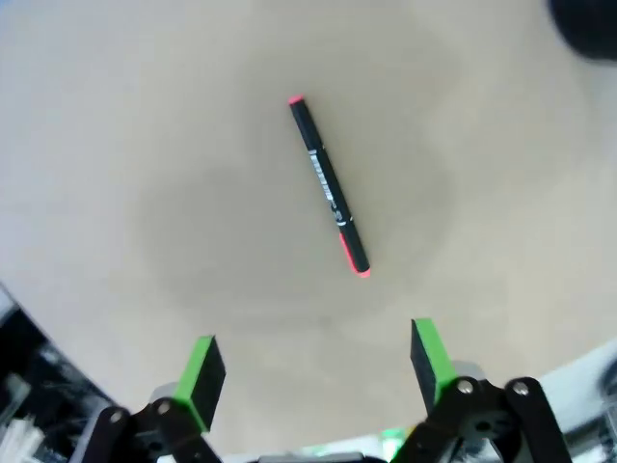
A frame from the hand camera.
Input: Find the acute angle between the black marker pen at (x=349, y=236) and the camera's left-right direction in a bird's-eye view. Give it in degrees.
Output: 69 deg
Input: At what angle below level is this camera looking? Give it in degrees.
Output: 60 deg
